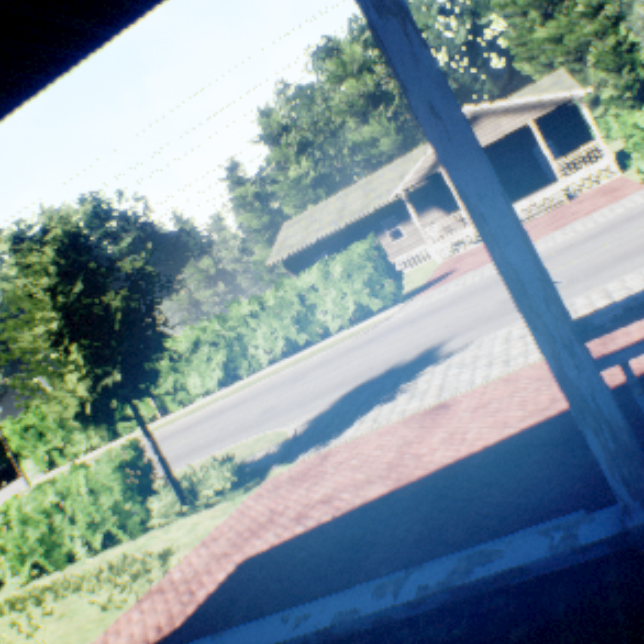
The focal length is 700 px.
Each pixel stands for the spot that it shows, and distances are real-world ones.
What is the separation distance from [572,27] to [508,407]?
240 feet

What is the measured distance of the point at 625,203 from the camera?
24290 mm

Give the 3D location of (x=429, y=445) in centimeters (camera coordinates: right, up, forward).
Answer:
(156, -174, 1043)

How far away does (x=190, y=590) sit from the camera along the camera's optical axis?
9215mm

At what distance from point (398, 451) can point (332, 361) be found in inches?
529

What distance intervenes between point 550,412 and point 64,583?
29.9ft

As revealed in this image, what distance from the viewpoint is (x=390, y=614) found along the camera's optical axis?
3933 millimetres

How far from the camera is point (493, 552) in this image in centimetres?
388

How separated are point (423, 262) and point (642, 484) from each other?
40583mm

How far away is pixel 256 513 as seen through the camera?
38.3ft

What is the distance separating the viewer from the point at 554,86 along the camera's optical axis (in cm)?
4080

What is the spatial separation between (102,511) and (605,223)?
17244 millimetres

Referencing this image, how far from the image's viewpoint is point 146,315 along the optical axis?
47.4 ft

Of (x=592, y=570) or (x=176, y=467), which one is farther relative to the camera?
(x=176, y=467)

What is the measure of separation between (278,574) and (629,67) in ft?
213

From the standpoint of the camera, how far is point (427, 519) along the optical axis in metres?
7.45

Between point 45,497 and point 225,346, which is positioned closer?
point 45,497

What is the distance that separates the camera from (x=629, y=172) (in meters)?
33.4

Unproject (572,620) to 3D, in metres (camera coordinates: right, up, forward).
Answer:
(1.09, -1.28, 3.19)

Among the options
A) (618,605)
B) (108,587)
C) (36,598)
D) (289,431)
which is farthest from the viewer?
(289,431)

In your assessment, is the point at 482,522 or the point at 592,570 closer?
the point at 592,570

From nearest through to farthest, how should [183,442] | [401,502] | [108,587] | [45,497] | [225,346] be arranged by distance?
1. [401,502]
2. [108,587]
3. [45,497]
4. [183,442]
5. [225,346]

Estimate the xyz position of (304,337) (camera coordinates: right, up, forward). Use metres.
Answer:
(-0.78, -0.57, 31.19)
